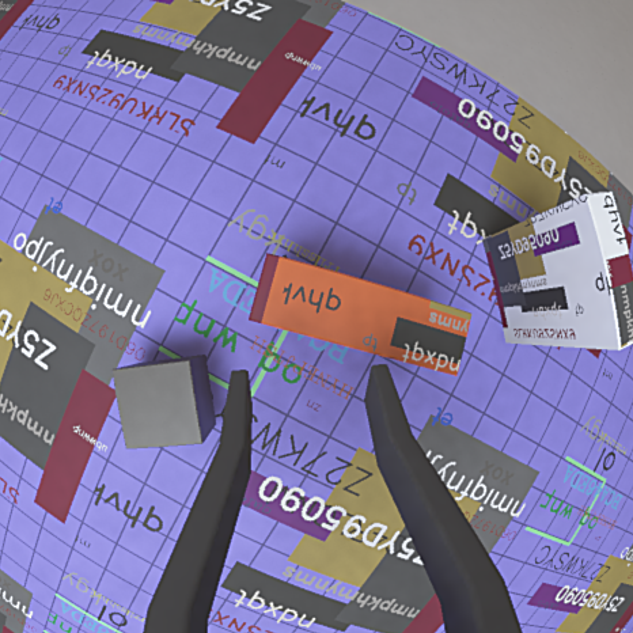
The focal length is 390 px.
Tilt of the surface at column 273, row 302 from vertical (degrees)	90
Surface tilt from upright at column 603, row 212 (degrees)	90
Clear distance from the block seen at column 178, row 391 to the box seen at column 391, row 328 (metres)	0.037
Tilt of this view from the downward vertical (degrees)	5
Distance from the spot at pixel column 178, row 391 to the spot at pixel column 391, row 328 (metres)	0.109
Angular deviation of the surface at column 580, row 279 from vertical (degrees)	0
